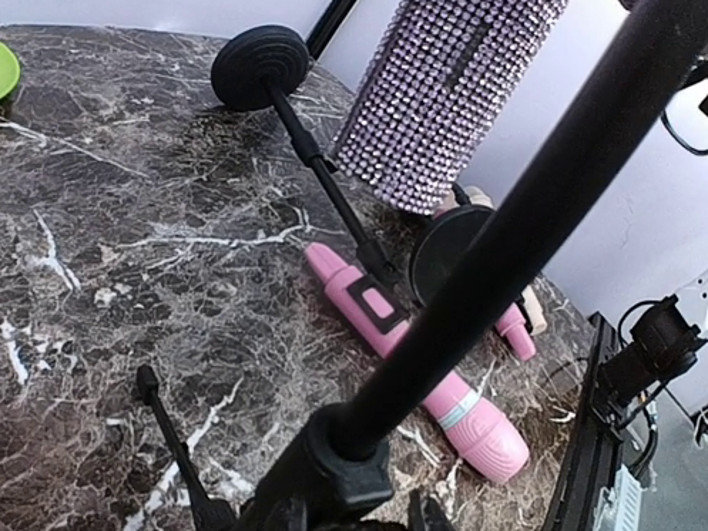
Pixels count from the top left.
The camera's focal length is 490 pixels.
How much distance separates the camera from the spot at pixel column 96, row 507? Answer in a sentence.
I'd say 0.186 m.
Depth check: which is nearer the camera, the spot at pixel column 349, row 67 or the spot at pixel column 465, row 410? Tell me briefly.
Looks like the spot at pixel column 465, row 410.
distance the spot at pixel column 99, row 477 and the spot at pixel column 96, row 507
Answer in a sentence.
They're about 0.015 m apart.
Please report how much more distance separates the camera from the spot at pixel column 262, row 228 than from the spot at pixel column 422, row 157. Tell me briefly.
By about 0.290 m.
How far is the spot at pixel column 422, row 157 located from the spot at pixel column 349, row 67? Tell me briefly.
~0.865 m
